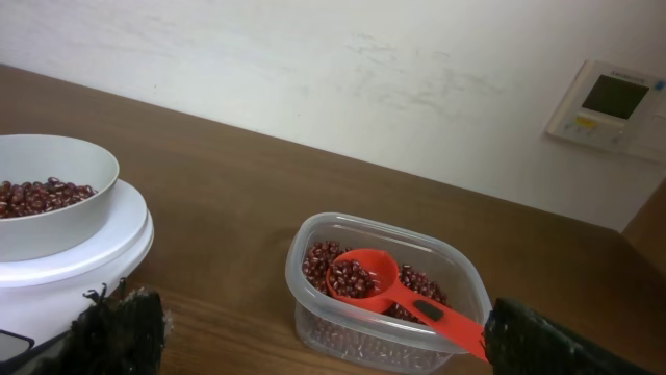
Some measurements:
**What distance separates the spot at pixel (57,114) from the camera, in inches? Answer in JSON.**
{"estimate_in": 19.8}

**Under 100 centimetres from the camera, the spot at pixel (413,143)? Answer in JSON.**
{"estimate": true}

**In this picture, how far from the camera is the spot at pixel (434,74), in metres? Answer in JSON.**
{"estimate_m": 0.556}

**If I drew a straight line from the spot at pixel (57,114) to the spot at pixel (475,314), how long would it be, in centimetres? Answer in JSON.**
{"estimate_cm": 61.2}

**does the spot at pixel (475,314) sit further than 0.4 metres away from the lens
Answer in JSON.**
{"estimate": false}

